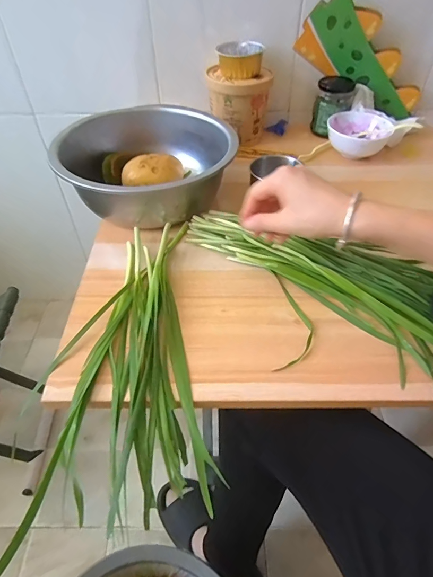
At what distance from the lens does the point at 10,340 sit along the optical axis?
1.084 meters

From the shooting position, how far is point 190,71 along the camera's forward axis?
27.26 inches

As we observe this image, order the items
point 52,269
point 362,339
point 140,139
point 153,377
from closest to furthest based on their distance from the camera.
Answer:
1. point 153,377
2. point 362,339
3. point 140,139
4. point 52,269

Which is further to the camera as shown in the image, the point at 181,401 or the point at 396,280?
the point at 396,280

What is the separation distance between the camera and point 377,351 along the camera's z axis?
1.267ft

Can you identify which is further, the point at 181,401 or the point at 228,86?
the point at 228,86

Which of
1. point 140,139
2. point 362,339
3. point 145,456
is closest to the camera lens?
point 145,456

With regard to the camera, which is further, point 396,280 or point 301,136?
point 301,136

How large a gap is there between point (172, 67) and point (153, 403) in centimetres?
62.2

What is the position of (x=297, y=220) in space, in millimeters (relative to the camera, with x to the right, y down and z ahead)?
(74, -62, 340)

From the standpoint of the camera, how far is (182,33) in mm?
660

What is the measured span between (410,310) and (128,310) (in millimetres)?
308

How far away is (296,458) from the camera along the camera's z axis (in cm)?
41.9

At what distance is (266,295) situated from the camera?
1.434ft

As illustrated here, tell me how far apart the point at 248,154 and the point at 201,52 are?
0.207 meters

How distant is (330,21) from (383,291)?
48.4cm

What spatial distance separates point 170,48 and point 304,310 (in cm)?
55.1

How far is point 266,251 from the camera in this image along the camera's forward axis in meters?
0.457

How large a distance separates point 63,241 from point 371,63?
83.2cm

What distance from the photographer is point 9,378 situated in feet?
2.911

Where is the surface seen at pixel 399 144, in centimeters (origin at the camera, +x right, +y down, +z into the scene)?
(34.0, -26.8, 69.3)

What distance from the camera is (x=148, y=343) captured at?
1.260 ft

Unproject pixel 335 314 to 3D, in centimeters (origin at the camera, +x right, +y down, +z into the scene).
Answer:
(13.3, 2.9, 41.7)
